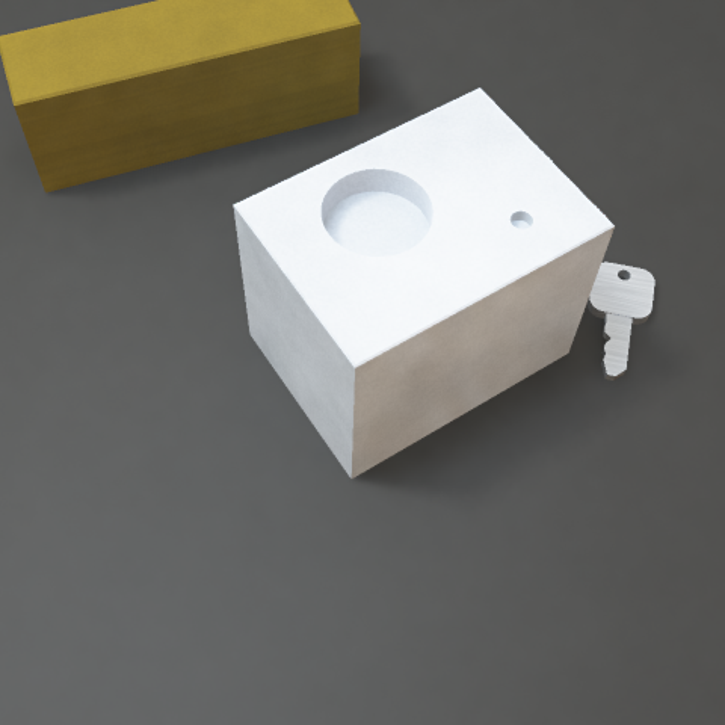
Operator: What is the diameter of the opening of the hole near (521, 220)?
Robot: 6 mm
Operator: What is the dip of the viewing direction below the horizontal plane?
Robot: 59 degrees
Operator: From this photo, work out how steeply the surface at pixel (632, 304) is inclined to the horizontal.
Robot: 0 degrees
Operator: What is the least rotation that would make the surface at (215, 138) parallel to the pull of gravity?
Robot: 0 degrees
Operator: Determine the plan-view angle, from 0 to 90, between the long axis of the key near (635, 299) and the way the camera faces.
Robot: 11 degrees
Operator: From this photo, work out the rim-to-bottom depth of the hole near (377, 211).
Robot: 9 mm
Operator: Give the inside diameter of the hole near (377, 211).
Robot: 28 mm
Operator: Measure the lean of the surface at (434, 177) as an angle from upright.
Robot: 90 degrees
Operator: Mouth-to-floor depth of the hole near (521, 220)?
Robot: 4 mm
